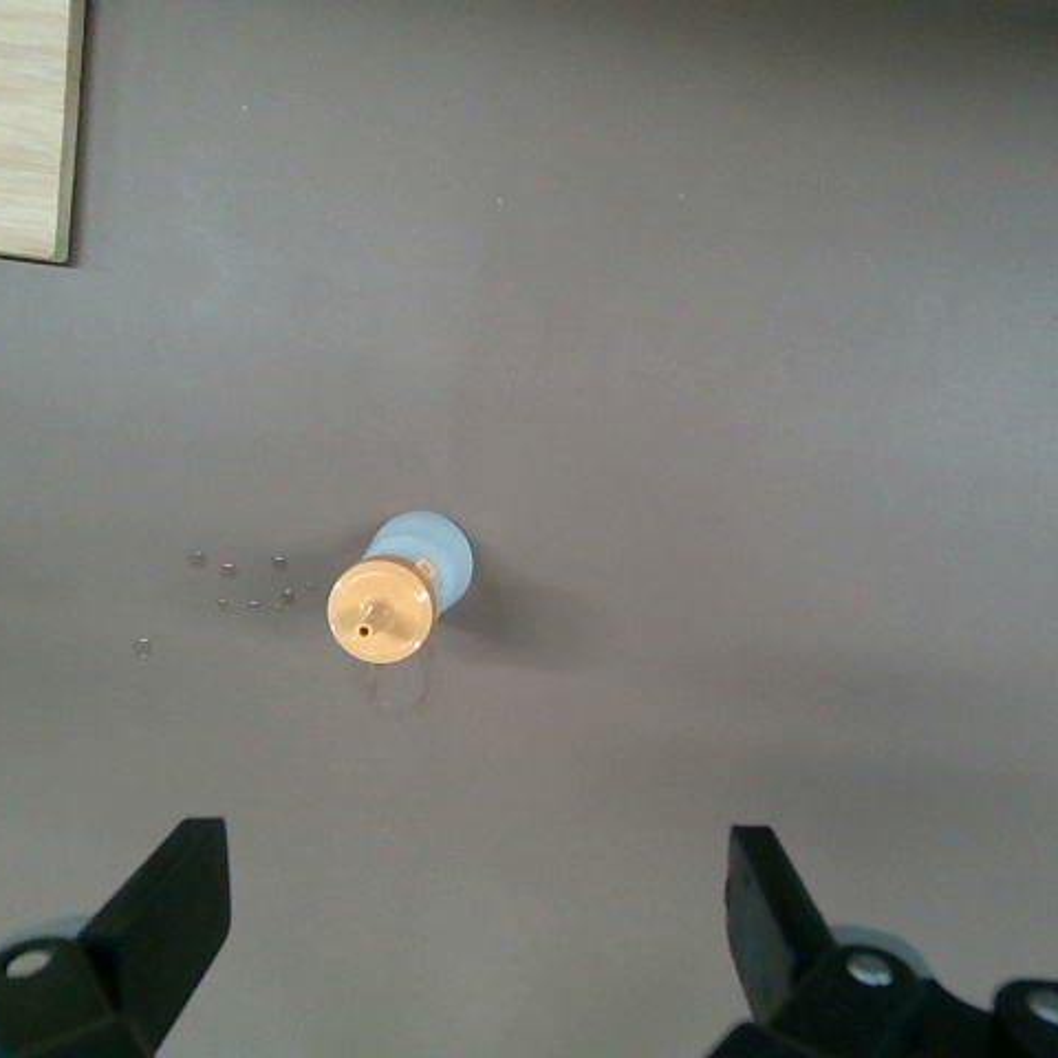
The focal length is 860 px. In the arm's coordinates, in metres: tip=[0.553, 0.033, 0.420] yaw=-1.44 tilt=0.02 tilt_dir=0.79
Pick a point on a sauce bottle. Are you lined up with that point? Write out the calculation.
Sauce bottle: pixel (393, 602)
Where the gripper would land: (527, 557)
Offset right in the picture ≈ -0.064 m
Offset up in the picture ≈ -0.002 m
Picture right, in the arm's axes = (cos(yaw), sin(yaw)) = (cos(-1.44), sin(-1.44)) = (0.130, -0.991)
Picture up, in the arm's axes = (-sin(yaw), cos(yaw)) = (0.991, 0.130)
Move = offset right × picture right + offset up × picture up = -0.064 × (0.130, -0.991) + (-0.002) × (0.991, 0.130) = (-0.010, 0.063) m
Target = tip + move = (0.553, 0.033) + (-0.010, 0.063) = (0.543, 0.096) m
Distance to move = √((-0.010)² + 0.063²) = 0.064 m
Lined up (within 0.02 m)? 0.064 ≥ 0.02, so no
